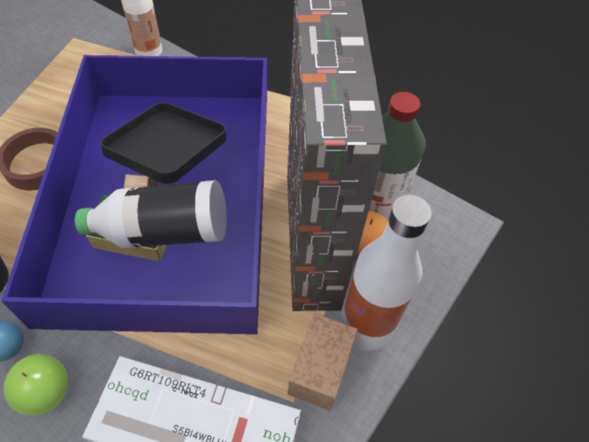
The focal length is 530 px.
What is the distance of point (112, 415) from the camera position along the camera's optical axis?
1.675 ft

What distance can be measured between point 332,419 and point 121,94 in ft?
1.822

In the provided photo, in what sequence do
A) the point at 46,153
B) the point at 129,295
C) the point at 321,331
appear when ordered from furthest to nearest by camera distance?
the point at 46,153
the point at 129,295
the point at 321,331

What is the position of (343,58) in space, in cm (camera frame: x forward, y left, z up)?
(42.2, -3.9, 13.0)

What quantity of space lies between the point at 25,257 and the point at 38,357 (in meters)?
0.113

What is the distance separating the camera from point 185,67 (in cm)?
74.7

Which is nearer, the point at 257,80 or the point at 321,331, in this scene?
the point at 321,331

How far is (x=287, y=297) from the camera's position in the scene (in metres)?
0.620

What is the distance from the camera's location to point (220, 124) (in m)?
0.667

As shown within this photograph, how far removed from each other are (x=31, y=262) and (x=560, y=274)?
58.27 inches

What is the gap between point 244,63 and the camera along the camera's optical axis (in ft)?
2.436

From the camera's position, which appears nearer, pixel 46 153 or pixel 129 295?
pixel 129 295

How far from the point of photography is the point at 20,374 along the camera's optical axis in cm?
50.4

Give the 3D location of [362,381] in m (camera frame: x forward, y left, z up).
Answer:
(0.570, -0.073, -0.172)

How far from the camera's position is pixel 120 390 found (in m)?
0.524

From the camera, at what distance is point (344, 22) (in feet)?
1.469

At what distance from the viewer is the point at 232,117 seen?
30.44 inches

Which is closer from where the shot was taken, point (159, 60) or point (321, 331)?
point (321, 331)

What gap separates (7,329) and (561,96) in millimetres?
2041

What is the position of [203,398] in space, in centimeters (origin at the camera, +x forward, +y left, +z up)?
(52.3, 9.1, -17.8)

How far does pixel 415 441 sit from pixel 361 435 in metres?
0.865

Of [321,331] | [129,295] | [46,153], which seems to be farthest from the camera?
[46,153]

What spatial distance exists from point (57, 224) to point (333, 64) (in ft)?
1.373
